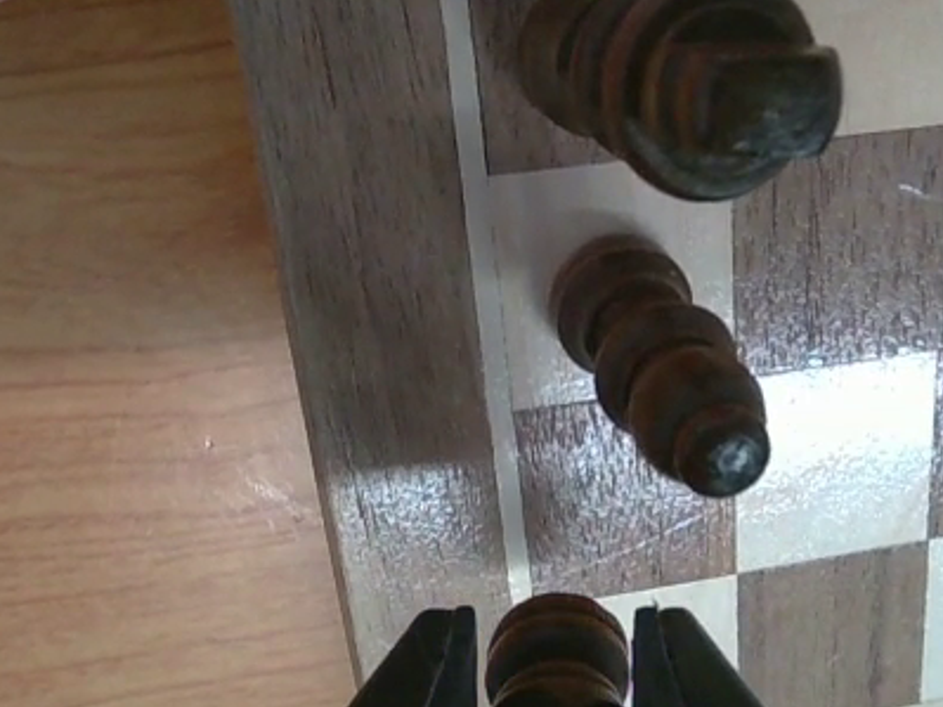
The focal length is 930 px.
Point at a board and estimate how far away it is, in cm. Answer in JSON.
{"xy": [336, 235], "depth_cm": 10.9}
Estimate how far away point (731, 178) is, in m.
0.062
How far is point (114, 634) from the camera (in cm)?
14.8
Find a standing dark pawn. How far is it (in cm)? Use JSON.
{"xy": [660, 381], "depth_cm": 8.4}
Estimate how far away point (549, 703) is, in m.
0.090
